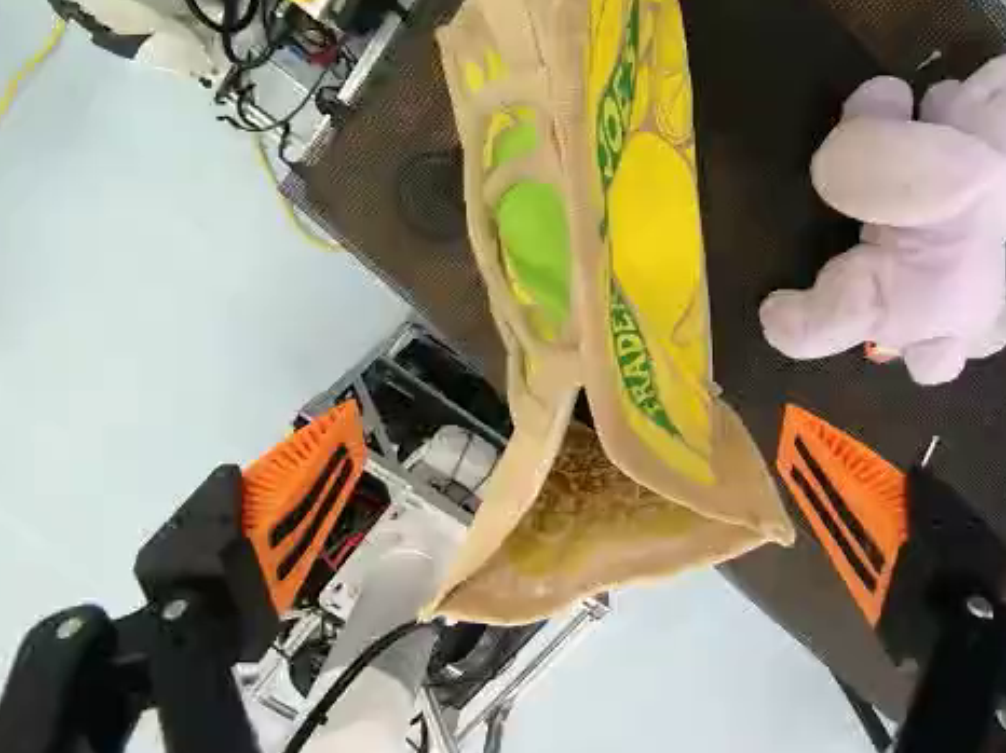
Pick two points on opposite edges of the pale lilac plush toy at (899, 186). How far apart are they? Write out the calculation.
Physical span ≈ 17.8 cm
Opposite edges: (833, 132), (1004, 274)
Span in pixels = √((1004 - 833)² + (274 - 132)²) = 222 px
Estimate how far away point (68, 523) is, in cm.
141.2
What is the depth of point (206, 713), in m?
0.09
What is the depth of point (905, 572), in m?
0.11
